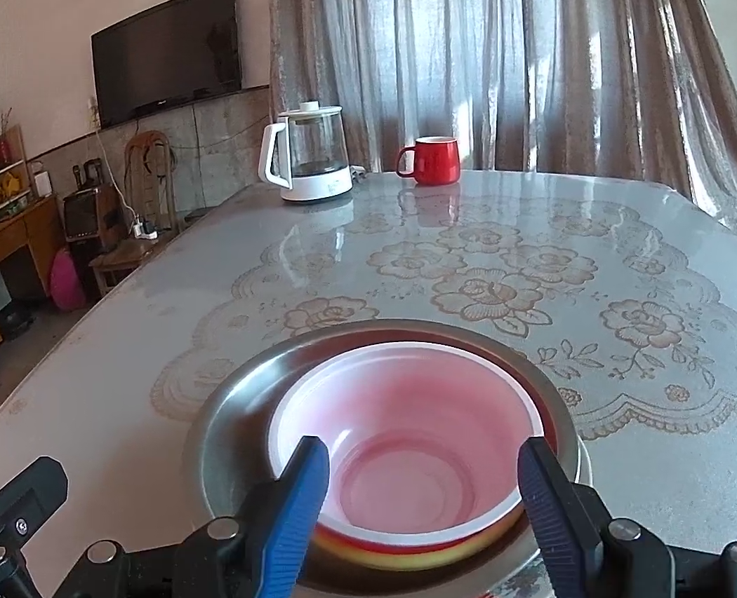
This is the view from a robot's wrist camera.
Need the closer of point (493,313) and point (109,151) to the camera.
Point (493,313)
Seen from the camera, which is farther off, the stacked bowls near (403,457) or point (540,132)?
Point (540,132)
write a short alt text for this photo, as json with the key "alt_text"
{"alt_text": "gripper fingers over a pink bowl nested in a metal one on a floral-patterned table, with a kettle and a mug near the curtains"}
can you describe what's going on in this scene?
a black two-fingered gripper is reaching over some nested bowls on a table with a floral pattern. farther back on the table there are a couple of items for drinks, with sunlit curtains behind them. off to the left are some wooden furniture and a screen on the wall.
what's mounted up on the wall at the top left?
a flat-screen tv
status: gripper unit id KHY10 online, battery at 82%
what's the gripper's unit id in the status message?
the gripper's unit id is KHY10.
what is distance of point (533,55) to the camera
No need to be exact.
153 centimeters
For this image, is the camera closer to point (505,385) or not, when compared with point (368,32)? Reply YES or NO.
YES
